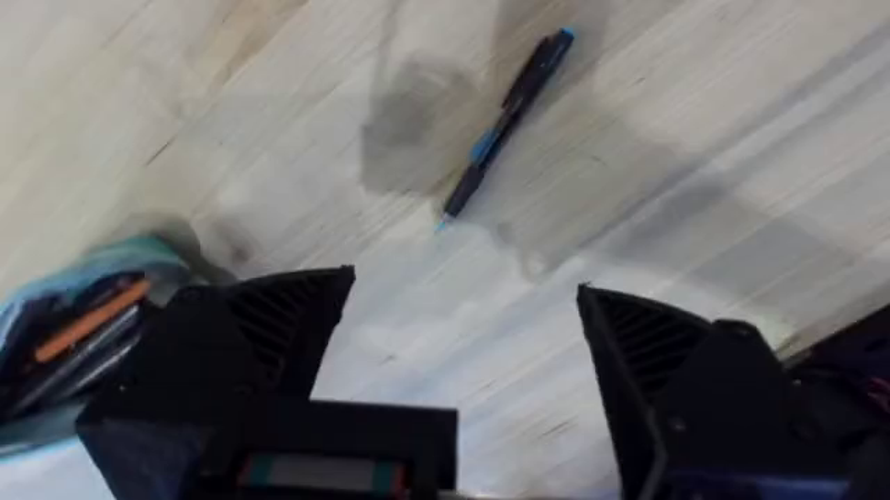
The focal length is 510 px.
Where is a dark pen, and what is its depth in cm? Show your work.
Position in the image: (551, 49)
Endpoints: (442, 214), (565, 29)
Size in the image = sqrt((565 - 442)^2 + (214 - 29)^2) = 222 px
True size ≈ 13.2 cm
Depth = focal length * true size / size in the image = 510 * 13.2 / 222 = 30.3 cm
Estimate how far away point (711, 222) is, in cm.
33.3
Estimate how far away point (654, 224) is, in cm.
33.5
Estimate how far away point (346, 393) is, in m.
0.396
